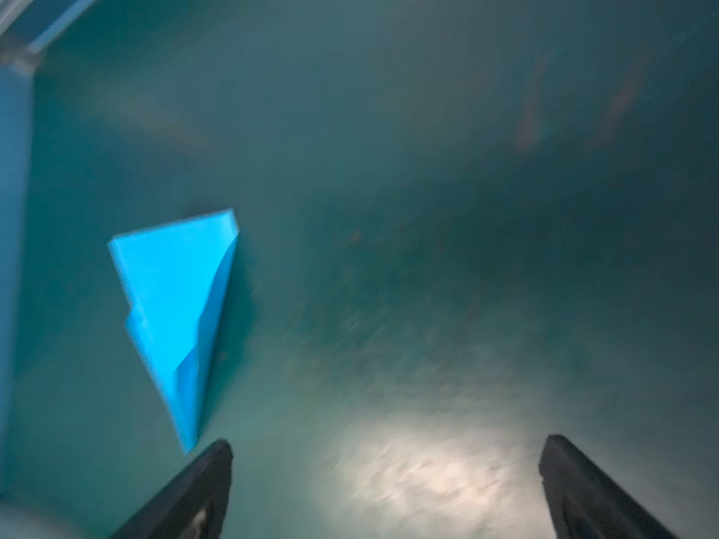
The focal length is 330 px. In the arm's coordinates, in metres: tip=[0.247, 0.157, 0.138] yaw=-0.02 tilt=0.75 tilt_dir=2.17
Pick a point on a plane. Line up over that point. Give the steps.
Plane: pixel (175, 309)
Where the gripper would land: (469, 381)
Error right in the picture: about -0.234 m
Error up in the picture: about 0.045 m
Picture right, in the arm's axes = (cos(yaw), sin(yaw)) = (cos(-0.02), sin(-0.02)) = (1.000, -0.020)
Picture up, in the arm's axes = (-sin(yaw), cos(yaw)) = (0.020, 1.000)
Move = error right * picture right + error up * picture up = -0.234 * (1.000, -0.020) + 0.045 * (0.020, 1.000) = (-0.233, 0.050) m
New position = tip + move = (0.247, 0.157) + (-0.233, 0.050) = (0.014, 0.207) m
Length of the move = sqrt((-0.233)^2 + 0.050^2) = 0.238 m
Lined up before moving (within 0.02 m)? 0.238 >= 0.02, so no
